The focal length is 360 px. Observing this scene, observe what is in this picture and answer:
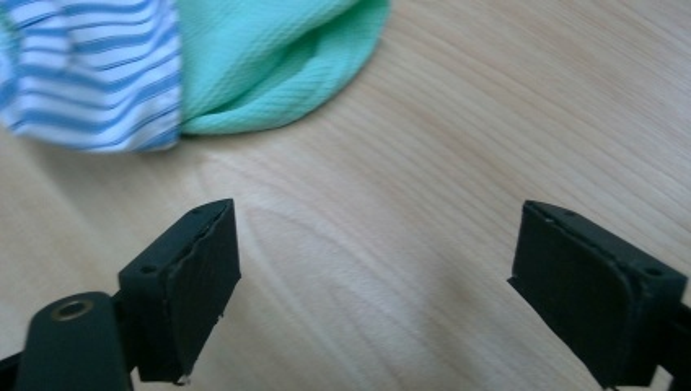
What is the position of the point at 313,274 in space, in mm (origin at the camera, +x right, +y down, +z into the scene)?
(-10, 26, 117)

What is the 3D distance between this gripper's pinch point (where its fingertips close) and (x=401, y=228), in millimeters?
18

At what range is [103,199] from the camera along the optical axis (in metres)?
0.122

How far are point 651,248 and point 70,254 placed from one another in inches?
8.01

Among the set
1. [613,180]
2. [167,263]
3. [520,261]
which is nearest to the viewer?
[167,263]

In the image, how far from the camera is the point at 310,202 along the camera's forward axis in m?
0.127

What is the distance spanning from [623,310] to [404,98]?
11.0 centimetres

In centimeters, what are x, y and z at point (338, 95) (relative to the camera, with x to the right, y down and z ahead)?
(-0.3, -4.2, 14.8)

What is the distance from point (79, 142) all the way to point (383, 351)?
11.2 cm

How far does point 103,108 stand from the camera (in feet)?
0.379

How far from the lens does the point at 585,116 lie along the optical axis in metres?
0.155

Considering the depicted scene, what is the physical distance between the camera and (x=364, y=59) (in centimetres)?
15.1

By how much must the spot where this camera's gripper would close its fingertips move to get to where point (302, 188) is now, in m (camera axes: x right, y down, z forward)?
(-0.024, -0.009, 0.017)

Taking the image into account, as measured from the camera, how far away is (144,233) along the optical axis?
118mm

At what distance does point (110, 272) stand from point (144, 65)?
2.80 inches

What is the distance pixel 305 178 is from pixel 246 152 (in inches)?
0.97

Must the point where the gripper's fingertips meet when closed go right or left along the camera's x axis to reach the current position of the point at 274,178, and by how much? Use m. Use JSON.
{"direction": "left", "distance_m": 0.035}

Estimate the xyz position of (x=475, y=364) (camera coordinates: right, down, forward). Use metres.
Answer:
(0.040, 0.052, 0.109)

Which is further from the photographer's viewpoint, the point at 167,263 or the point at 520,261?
the point at 520,261

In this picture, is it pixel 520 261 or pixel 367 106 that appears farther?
pixel 367 106

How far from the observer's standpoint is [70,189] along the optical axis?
122mm

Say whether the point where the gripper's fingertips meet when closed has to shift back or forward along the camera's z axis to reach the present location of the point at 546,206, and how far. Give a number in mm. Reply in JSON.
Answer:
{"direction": "back", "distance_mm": 26}

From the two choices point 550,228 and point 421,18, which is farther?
point 421,18

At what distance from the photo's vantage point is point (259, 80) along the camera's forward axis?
13.7cm

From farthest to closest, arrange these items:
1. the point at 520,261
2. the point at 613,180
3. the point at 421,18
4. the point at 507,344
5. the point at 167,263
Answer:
the point at 421,18 → the point at 613,180 → the point at 507,344 → the point at 520,261 → the point at 167,263

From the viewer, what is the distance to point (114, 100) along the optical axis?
0.390 ft

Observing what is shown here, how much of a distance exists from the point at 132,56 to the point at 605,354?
0.160 m
